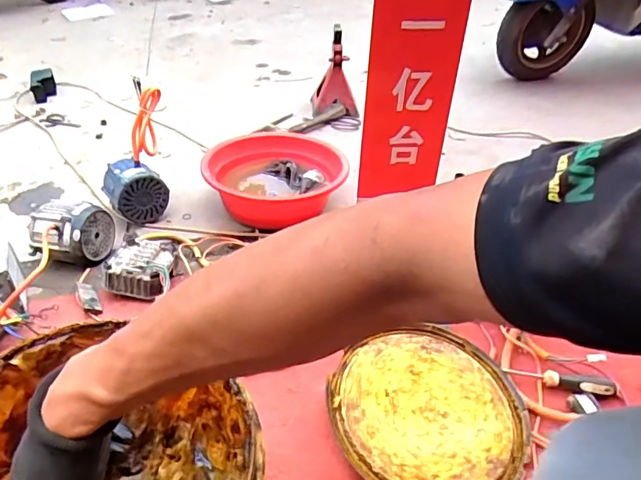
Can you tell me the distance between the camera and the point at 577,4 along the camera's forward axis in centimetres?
169.1

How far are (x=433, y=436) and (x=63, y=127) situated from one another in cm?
172.8

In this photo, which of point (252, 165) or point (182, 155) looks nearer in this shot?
point (252, 165)

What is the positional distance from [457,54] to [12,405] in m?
0.90

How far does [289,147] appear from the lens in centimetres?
142.0

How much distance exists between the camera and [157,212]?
4.199 ft

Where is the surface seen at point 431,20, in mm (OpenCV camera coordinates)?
(195, -391, 899)

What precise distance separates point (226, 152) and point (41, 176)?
2.127ft

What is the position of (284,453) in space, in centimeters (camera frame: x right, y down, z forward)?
(-5.3, 31.4, 72.6)

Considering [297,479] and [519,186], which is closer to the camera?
[519,186]

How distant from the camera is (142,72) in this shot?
2418mm

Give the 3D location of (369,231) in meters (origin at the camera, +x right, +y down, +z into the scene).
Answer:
(0.025, -0.004, 0.260)

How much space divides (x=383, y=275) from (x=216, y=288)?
0.322ft

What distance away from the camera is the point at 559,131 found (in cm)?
180.7

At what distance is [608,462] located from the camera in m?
0.22

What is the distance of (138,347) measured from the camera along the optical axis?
12.12 inches

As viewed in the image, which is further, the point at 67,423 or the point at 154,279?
the point at 154,279

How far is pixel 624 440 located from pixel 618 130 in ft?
6.51

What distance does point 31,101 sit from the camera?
209.2 centimetres

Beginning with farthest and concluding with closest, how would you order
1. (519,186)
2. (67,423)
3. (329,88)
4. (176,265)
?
(329,88) > (176,265) > (67,423) > (519,186)

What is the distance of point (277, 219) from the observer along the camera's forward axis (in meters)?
1.21

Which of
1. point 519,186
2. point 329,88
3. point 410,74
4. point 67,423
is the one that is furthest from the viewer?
point 329,88

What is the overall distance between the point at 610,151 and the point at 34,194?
153.6 cm
